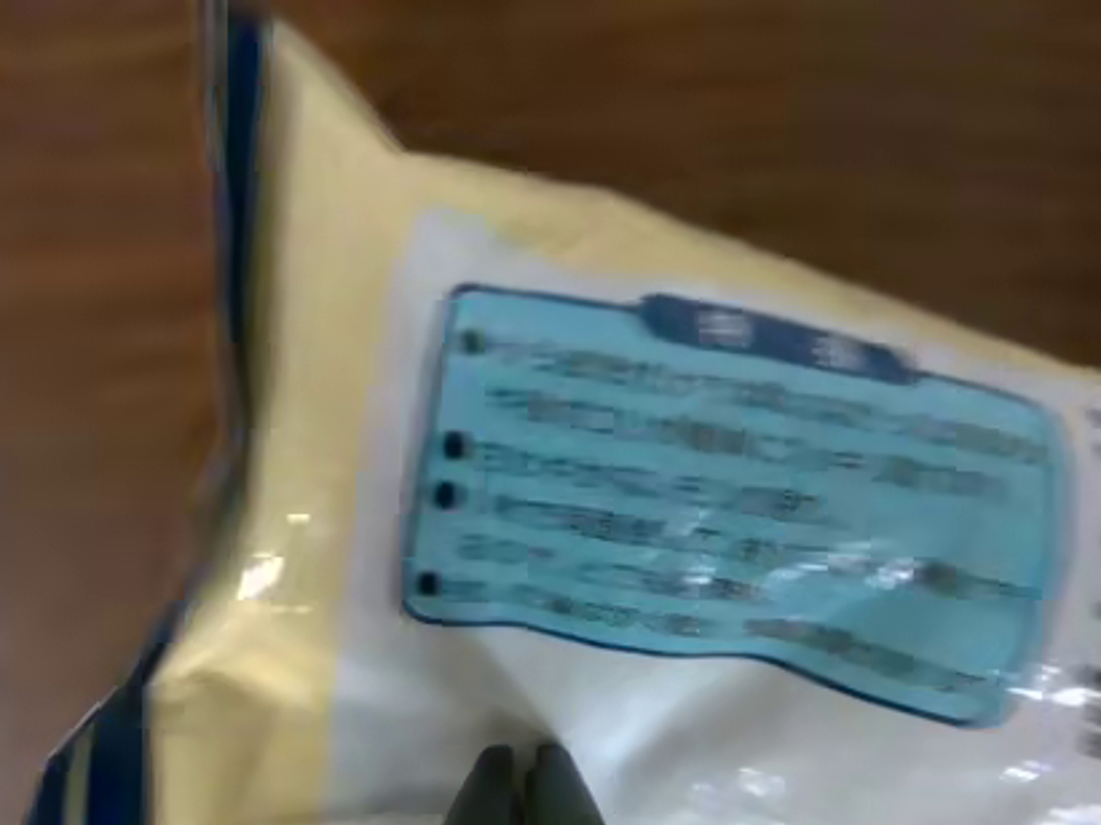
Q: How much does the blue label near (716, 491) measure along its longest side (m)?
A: 0.069 meters
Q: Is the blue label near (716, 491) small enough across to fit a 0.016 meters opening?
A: no
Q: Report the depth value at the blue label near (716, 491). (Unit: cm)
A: 9.0 centimeters
